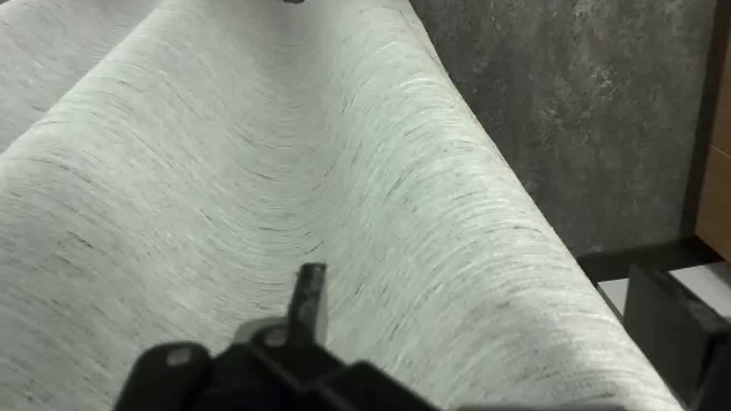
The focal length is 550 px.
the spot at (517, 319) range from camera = 19 centimetres.
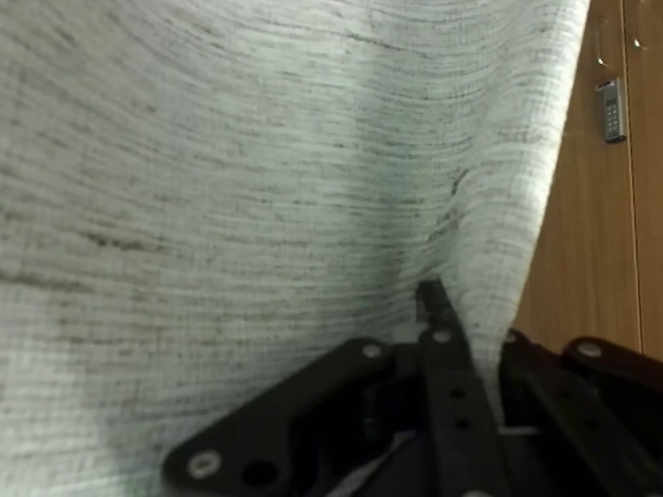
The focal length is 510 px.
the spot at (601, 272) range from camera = 106 centimetres.
